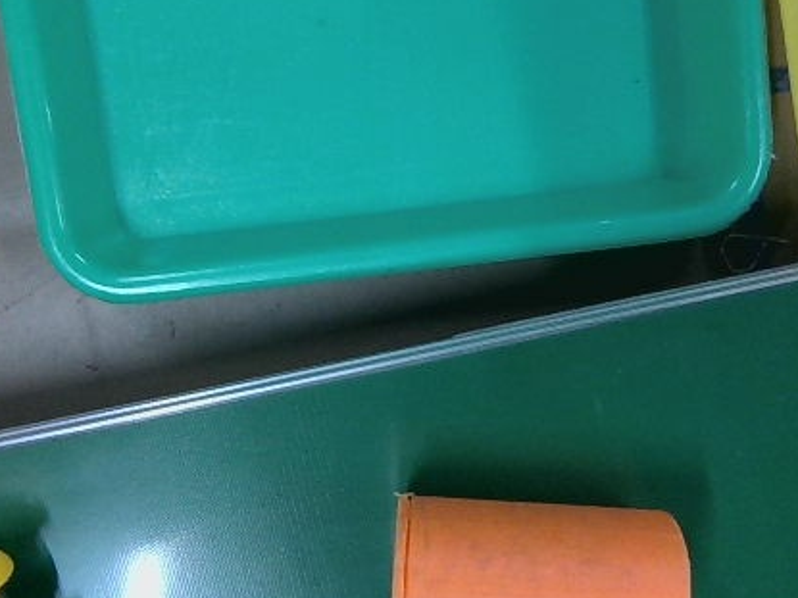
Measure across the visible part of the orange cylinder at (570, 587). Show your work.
Actual size ≈ 8.2 cm
Endpoints: (395, 576), (688, 595)
Apparent size = √((688 − 395)² + (595 − 576)²) = 294 px
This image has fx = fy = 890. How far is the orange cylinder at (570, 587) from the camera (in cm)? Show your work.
Distance from the camera = focal length × actual size / apparent size = 890 × 8.2 / 294 = 24.8 cm
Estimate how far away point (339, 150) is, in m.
0.323
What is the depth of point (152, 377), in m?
0.339
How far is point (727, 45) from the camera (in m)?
0.300
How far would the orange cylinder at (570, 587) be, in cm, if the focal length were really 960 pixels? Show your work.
Distance from the camera = focal length × actual size / apparent size = 960 × 8.2 / 294 = 26.8 cm
